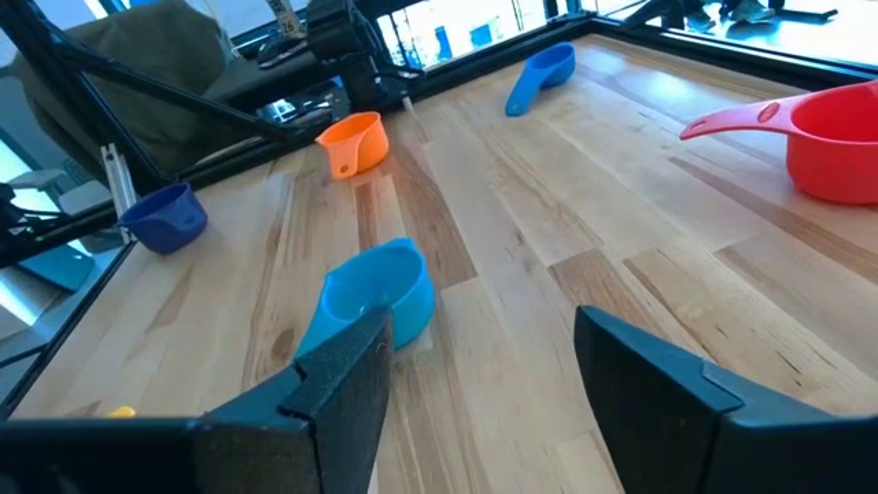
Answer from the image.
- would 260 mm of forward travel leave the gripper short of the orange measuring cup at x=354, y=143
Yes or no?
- Yes.
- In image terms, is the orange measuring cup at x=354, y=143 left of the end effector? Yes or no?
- Yes.
